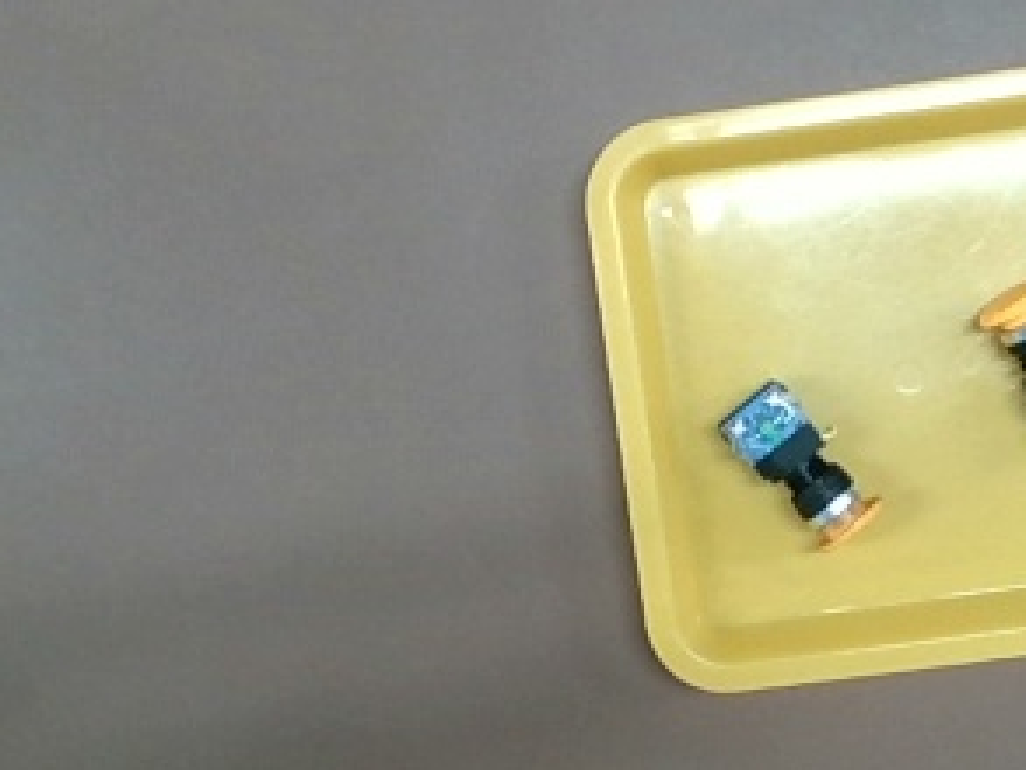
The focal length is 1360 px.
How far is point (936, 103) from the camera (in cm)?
60.4
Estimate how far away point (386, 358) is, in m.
0.644
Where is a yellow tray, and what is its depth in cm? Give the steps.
Pixel: (807, 243)
Edges: (948, 80), (1023, 653)
Size in pixels = √((1023 - 948)² + (653 - 80)²) = 578 px
True size ≈ 26.2 cm
Distance = focal length · true size / size in pixels = 1360 · 26.2 / 578 = 61.6 cm
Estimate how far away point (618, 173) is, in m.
0.608
